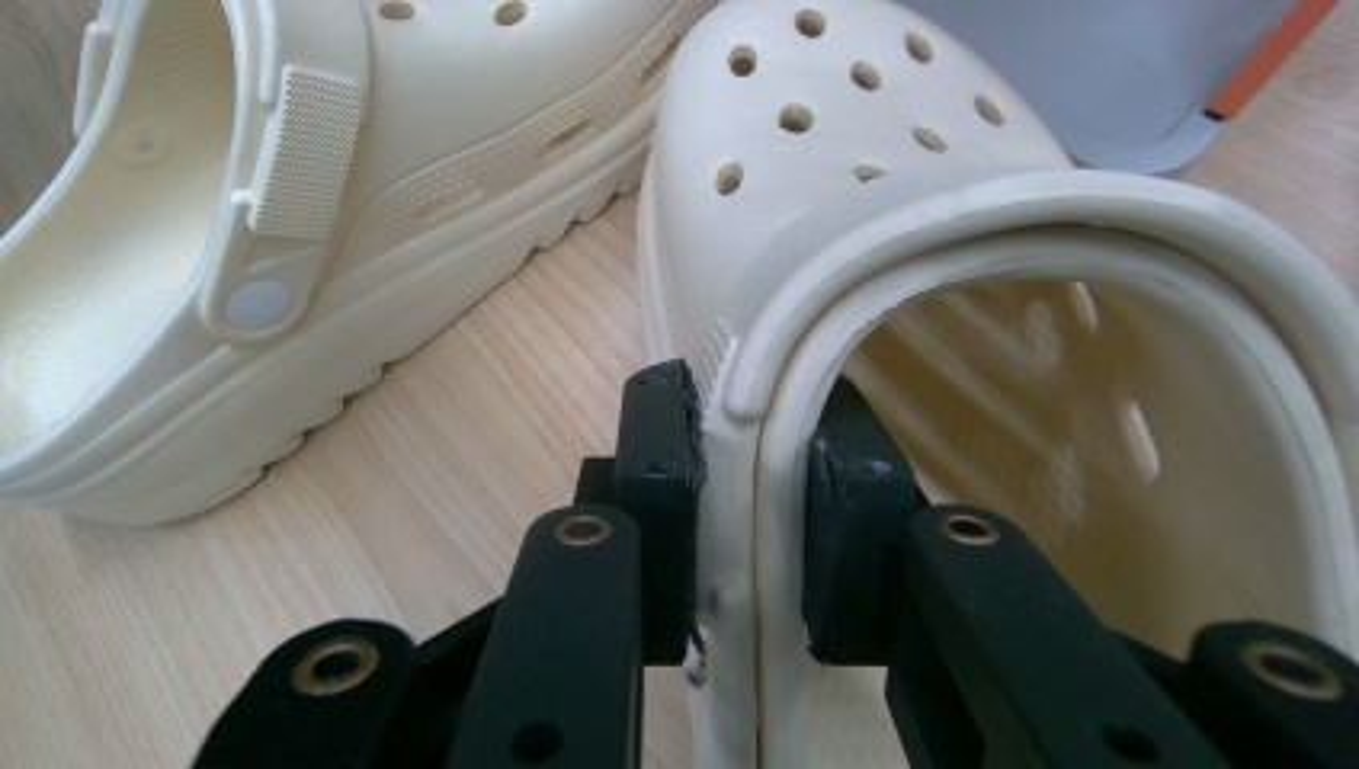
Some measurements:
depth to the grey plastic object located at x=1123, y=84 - 19.5 cm
